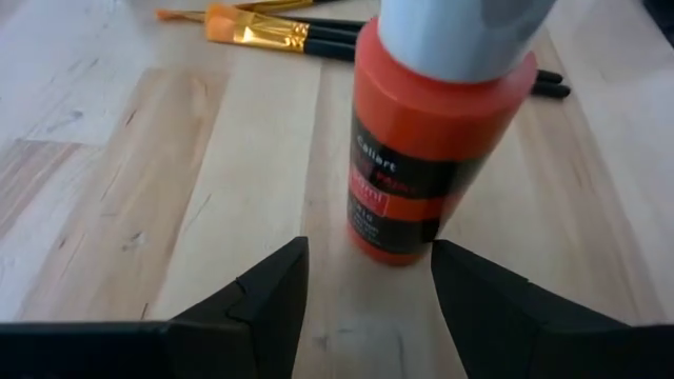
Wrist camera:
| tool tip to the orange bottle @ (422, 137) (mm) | 56 |
